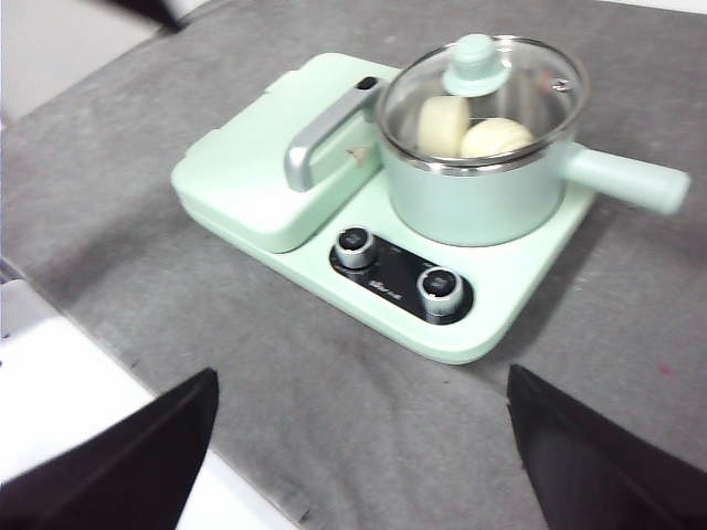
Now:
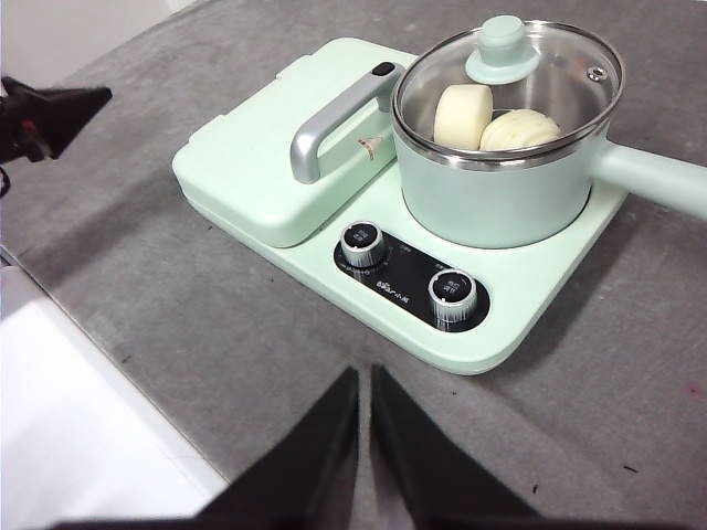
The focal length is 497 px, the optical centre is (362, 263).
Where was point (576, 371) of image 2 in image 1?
[556, 356]
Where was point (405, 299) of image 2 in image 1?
[398, 296]
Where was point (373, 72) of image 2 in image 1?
[358, 86]
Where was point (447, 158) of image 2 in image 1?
[430, 165]
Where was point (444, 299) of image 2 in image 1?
[433, 295]
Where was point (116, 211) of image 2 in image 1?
[116, 224]
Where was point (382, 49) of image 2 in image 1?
[365, 63]
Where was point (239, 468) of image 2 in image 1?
[248, 459]
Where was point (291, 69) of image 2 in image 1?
[278, 84]
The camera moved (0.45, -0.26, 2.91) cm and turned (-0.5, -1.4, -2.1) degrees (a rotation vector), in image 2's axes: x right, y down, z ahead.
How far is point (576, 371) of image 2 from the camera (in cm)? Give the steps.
Match in image 1: (556, 356)
Lens distortion: small
Corrected for the turn = (556, 356) rotated by (0.5, 1.4, 2.1) degrees = (566, 360)
Disparity in y = 360 − 371 = -11 px
Pixels from centre = 360 − 263 = 97 px
Depth = (focal length × move down − pixels from centre × move ahead) ÷ disparity = (497 × (-0.26) − 97 × 2.91) ÷ (-11) = (-129.22 − 282.27) ÷ (-11) = -411.49 ÷ (-11) = 37.4 cm
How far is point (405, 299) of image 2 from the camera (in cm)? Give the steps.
Match in image 1: (398, 296)
Lens distortion: small
Corrected for the turn = (398, 296) rotated by (0.5, 1.4, 2.1) degrees = (409, 293)
Disparity in y = 293 − 299 = -6 px, too small to triangulate
Depth by eye ≈ 36.4 cm
